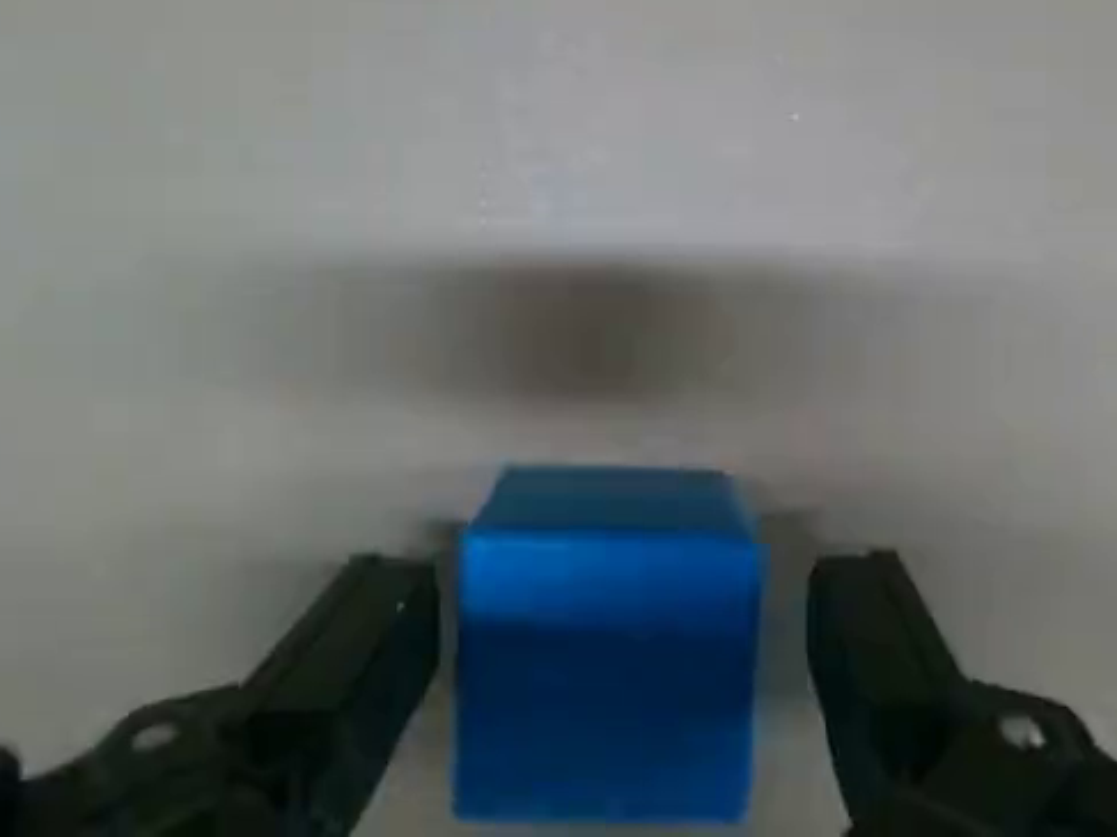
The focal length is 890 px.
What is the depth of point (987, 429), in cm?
19.4
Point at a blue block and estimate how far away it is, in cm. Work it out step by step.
Location: (611, 583)
Edges: (460, 642), (755, 648)
Size in the image = √((755 − 460)² + (648 − 642)²) = 295 px
True size ≈ 4.7 cm
Distance from the camera = focal length × true size ÷ size in the image = 890 × 4.7 ÷ 295 = 14.2 cm
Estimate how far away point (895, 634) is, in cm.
11.5
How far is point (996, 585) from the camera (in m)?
0.196
